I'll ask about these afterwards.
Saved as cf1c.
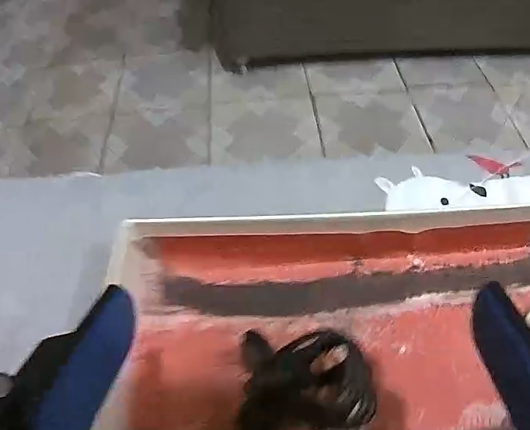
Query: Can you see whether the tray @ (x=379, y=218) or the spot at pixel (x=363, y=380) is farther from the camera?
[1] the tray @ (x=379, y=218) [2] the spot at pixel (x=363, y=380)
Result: 1
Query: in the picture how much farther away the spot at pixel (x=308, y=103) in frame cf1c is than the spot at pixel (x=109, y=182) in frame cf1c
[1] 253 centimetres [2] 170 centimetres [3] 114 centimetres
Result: 3
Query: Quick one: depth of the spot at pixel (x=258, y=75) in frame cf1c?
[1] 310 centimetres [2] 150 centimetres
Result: 2
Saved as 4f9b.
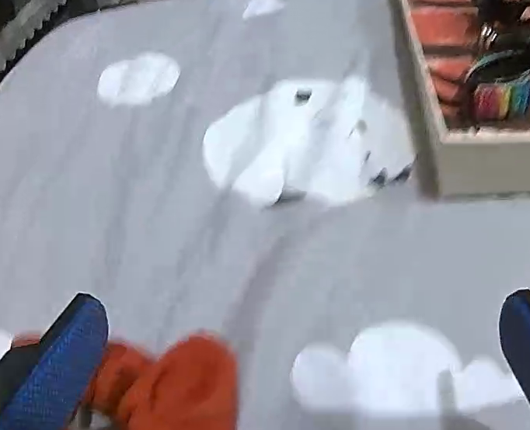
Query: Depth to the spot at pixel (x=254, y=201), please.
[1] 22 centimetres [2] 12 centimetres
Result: 1
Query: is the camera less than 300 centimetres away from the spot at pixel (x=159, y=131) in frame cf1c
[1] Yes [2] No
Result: 1
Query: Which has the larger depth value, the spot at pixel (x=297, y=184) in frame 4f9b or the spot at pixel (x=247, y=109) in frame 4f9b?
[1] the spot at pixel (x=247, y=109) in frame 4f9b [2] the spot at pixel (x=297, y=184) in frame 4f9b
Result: 1
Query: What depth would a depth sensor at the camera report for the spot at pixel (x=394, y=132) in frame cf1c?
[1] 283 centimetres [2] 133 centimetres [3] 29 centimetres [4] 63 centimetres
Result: 2
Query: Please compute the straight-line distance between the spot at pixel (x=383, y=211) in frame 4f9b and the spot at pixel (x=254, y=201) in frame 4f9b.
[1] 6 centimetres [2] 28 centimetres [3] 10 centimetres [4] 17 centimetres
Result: 1
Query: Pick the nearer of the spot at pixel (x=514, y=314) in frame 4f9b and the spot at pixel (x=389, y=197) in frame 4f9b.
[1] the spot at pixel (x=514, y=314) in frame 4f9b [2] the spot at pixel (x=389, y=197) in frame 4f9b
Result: 1
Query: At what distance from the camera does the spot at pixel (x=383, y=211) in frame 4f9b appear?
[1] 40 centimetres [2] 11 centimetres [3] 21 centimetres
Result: 3
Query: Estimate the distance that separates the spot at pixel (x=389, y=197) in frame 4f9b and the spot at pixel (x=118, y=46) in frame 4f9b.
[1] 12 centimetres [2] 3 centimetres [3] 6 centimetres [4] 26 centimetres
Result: 4
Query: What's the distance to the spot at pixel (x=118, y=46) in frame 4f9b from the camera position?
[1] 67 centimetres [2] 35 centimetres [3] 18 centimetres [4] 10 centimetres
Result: 2
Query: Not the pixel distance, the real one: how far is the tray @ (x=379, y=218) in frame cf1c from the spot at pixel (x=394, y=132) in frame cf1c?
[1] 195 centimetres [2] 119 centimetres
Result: 2
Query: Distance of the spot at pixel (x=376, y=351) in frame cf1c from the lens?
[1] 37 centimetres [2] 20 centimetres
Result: 2
